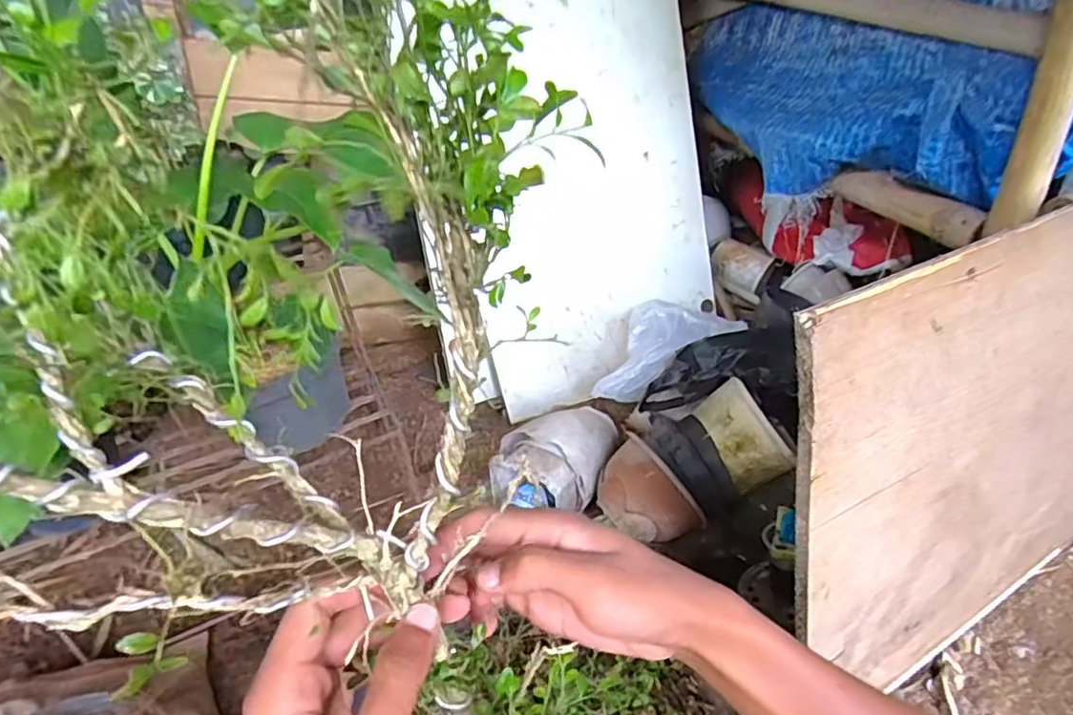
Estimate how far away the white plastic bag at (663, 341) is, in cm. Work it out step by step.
Opposite edges: (590, 396), (713, 313)
Physical size: about 31.9 cm
Size in pixels = sqrt((713 - 590)^2 + (396 - 313)^2) = 148 px
Focal length: about 630 px
Distance from the camera = focal length * physical size / size in pixels = 630 * 31.9 / 148 = 135.8 cm
